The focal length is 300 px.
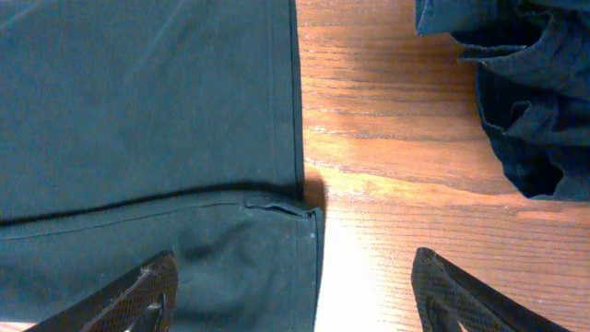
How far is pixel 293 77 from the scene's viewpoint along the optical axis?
229 mm

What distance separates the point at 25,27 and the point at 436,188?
378 millimetres

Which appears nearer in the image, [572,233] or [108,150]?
[572,233]

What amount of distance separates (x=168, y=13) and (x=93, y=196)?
170mm

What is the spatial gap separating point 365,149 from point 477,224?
9.3cm

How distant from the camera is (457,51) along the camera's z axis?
0.688 feet

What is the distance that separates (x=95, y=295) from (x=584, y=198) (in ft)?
0.768

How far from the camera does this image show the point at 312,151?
8.95 inches

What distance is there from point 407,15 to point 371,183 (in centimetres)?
12.5

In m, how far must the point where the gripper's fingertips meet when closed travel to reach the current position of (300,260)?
0.140

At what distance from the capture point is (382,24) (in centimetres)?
21.8

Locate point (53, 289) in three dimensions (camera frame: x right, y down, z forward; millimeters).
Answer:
(-214, 112, 266)

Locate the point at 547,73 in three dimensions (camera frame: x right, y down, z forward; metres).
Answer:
(0.130, -0.046, 0.150)

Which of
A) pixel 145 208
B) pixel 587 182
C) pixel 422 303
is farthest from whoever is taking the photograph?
pixel 145 208

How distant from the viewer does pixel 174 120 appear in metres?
0.246

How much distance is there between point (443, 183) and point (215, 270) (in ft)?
0.612

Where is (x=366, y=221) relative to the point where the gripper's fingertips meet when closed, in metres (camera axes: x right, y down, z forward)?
(0.055, 0.007, 0.126)

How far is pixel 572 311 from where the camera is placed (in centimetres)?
19.8

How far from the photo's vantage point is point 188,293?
0.800 feet

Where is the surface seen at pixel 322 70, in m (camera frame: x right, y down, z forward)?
(0.023, -0.071, 0.226)

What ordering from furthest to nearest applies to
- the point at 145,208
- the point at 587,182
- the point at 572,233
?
the point at 145,208, the point at 572,233, the point at 587,182

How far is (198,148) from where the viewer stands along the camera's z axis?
243 millimetres

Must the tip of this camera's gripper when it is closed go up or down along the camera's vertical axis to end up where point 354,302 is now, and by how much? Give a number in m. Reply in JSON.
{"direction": "down", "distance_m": 0.069}

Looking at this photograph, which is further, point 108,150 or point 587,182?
point 108,150

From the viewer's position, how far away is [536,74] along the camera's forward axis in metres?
0.152

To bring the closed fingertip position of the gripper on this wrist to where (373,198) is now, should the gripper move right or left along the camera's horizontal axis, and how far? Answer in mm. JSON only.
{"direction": "right", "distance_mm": 60}

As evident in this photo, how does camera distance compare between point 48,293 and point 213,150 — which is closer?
point 213,150
